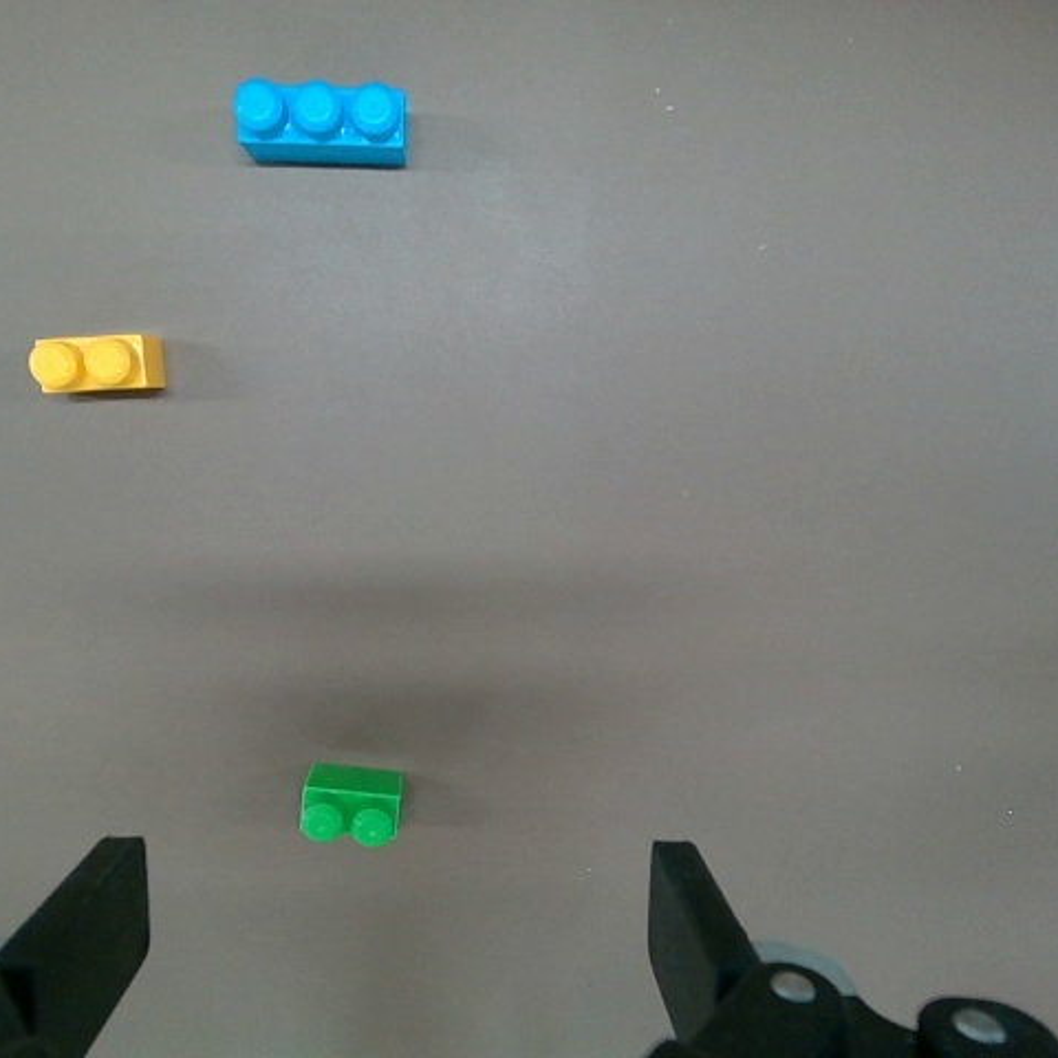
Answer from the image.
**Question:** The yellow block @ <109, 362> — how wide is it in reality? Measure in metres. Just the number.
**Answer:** 0.032

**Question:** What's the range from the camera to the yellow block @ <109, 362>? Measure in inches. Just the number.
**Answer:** 19.2

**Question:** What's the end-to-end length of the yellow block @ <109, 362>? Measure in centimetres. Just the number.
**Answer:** 7.3

